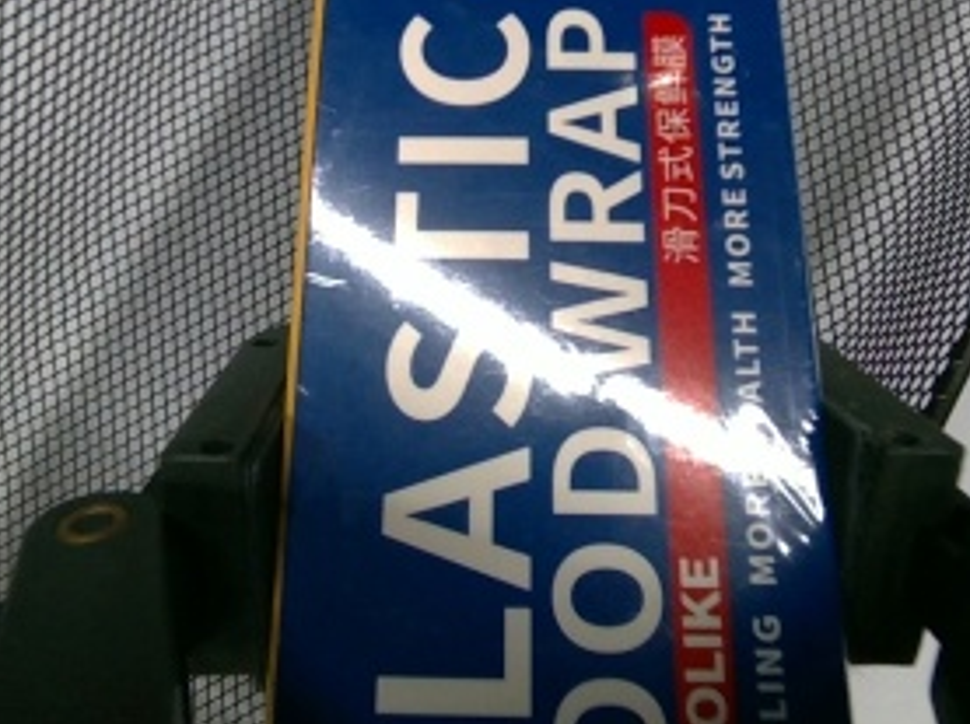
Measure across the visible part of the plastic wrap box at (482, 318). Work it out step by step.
Physical span ≈ 5.2 cm
Endpoints: (295, 318), (810, 318)
Span in pixels = 810 − 295 = 515 px
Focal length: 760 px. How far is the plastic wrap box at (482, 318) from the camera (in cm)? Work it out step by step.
Distance from the camera = focal length × physical span ÷ span in pixels = 760 × 5.2 ÷ 515 = 7.7 cm
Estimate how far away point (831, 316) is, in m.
0.18
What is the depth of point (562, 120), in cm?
8.2
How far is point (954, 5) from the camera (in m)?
0.19
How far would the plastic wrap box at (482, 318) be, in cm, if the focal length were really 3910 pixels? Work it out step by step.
Distance from the camera = focal length × physical span ÷ span in pixels = 3910 × 5.2 ÷ 515 = 39.5 cm
